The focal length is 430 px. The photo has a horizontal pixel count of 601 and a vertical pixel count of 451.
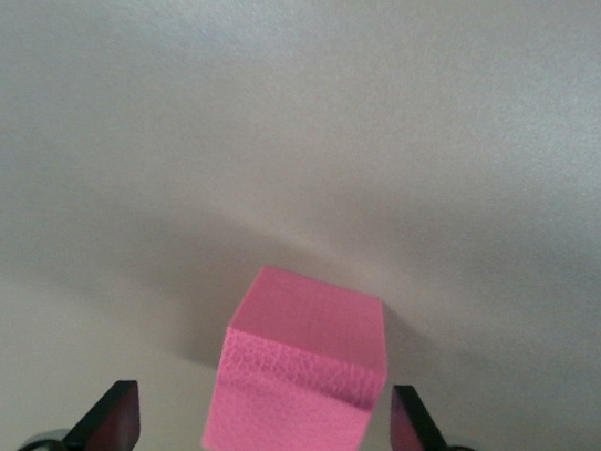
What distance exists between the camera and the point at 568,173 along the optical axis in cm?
17.9

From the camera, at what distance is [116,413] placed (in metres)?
0.128

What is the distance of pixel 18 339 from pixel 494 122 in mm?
273

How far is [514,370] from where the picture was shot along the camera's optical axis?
207 millimetres

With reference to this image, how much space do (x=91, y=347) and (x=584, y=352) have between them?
0.255 m

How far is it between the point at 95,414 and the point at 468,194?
0.163 meters

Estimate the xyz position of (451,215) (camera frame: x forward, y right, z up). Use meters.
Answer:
(0.190, 0.066, 0.004)

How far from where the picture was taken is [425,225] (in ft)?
0.632

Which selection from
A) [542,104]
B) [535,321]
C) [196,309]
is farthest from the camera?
[196,309]

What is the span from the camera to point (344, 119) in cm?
18.4

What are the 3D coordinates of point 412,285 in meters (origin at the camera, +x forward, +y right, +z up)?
(0.202, 0.052, -0.028)

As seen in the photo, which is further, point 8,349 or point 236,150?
point 8,349

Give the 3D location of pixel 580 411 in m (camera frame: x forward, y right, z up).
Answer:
(0.209, 0.138, -0.092)

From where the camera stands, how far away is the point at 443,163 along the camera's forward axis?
0.604 feet

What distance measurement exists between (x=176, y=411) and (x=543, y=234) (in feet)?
0.699

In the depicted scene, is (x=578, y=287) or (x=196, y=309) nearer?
(x=578, y=287)

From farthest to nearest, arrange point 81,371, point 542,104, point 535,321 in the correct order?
point 81,371, point 535,321, point 542,104

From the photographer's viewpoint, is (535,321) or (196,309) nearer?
(535,321)

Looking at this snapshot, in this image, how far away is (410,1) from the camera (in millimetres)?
169

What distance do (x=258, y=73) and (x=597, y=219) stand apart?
0.511 ft

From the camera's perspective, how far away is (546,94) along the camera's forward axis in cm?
17.2

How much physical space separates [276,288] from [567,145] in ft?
0.439

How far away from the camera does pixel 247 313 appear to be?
0.166 m
